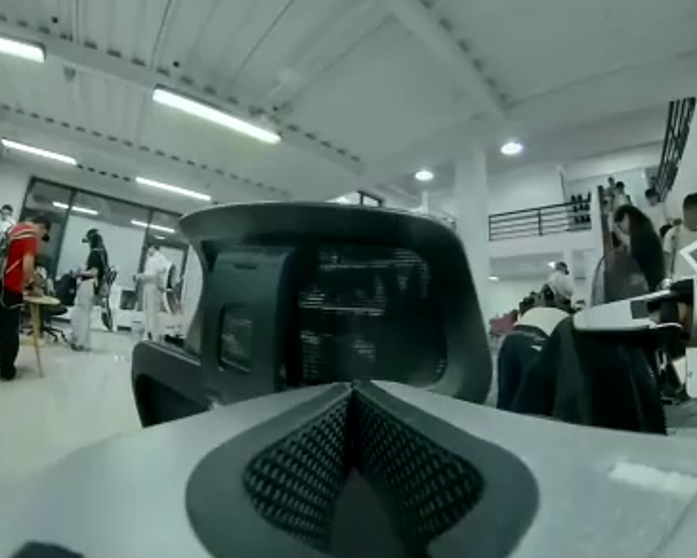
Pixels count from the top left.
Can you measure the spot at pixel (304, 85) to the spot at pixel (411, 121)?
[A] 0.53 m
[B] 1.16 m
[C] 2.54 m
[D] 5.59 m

B

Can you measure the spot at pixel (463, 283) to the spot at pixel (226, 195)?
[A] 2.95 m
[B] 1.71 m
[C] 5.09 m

C

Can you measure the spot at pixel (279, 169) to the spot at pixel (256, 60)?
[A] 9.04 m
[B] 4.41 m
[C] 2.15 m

C

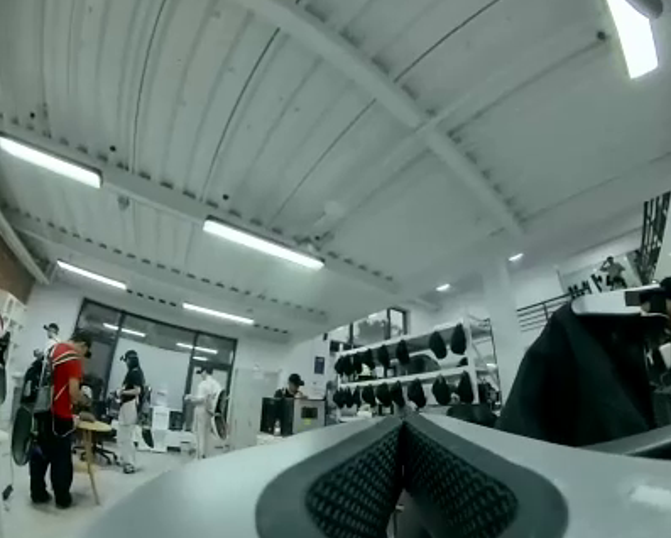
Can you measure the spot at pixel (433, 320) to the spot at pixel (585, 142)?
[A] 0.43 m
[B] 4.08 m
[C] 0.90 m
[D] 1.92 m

B

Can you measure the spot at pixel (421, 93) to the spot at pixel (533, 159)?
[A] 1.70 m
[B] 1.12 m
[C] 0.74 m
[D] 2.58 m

B

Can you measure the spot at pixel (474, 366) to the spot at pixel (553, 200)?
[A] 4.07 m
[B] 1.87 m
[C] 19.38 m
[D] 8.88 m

B

